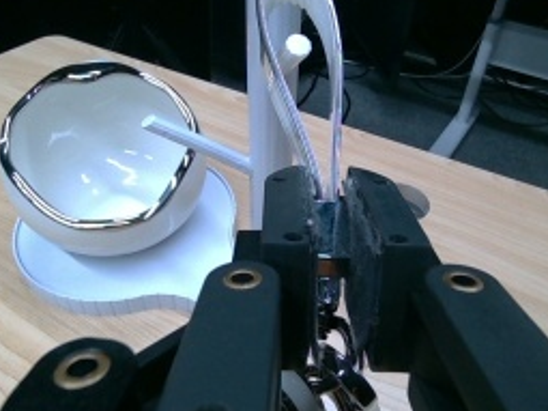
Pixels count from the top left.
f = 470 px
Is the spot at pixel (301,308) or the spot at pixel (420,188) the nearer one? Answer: The spot at pixel (301,308).
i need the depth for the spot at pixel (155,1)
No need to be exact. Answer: Approx. 151cm.
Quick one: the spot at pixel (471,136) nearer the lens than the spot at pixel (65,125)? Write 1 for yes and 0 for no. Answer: 0
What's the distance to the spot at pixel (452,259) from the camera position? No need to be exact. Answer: Approx. 36cm.
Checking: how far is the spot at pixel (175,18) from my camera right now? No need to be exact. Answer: Approx. 156cm.
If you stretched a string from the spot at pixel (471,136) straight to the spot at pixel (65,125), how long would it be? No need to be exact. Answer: Approx. 156cm.
